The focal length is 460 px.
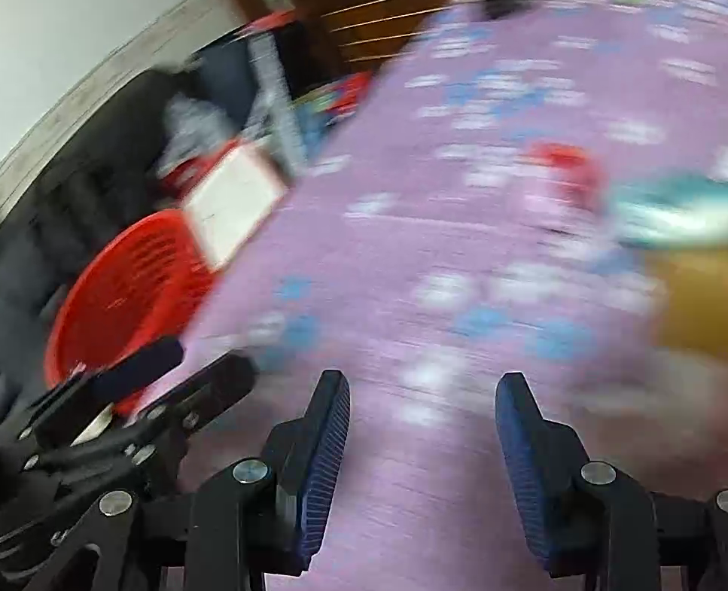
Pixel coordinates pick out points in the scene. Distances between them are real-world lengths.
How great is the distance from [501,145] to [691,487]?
0.835 ft

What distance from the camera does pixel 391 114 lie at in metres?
0.411

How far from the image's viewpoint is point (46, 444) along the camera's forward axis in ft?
0.549

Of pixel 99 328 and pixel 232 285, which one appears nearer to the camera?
pixel 232 285

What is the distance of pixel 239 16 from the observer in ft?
4.193

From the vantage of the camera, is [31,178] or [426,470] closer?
[426,470]

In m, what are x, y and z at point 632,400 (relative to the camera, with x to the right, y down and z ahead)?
(0.108, 0.045, 0.163)

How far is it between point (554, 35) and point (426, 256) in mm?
298

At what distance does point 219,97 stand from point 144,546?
125.1 cm

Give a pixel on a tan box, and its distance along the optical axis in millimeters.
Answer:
(721, 305), 117 millimeters

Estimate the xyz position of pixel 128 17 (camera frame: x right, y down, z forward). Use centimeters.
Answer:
(-83.5, -90.7, 121.0)

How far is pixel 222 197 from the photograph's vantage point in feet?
3.118

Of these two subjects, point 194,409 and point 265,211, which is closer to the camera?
point 194,409

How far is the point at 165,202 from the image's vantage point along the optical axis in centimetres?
106.6

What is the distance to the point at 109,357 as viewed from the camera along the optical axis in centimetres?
45.4

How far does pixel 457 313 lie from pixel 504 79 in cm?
24.8

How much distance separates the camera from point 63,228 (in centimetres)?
83.1

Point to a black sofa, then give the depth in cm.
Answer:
(30, 256), 97.7 cm

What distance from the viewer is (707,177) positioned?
201mm
